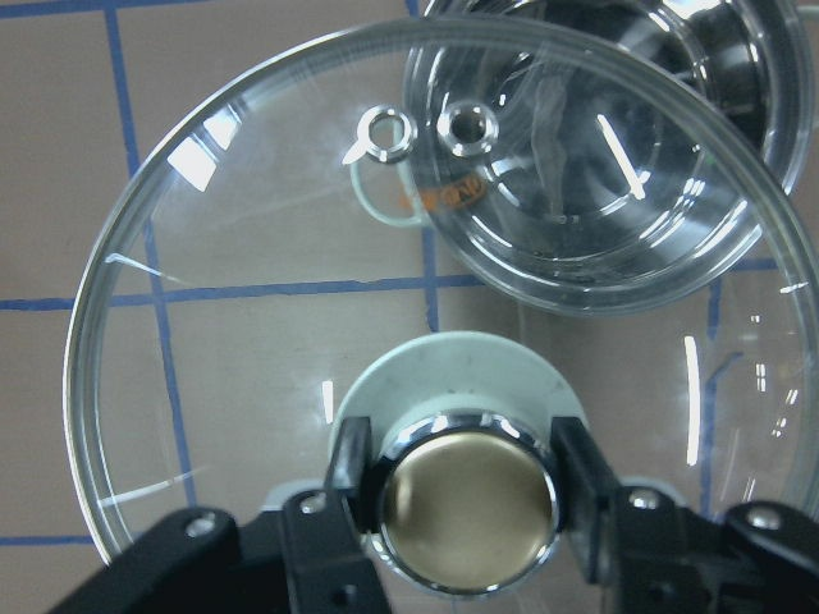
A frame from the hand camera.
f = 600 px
The width of the gold knob at column 469, row 503 is 36 millimeters.
The distance between the lens and the gold knob at column 469, row 503 is 129 millimeters.
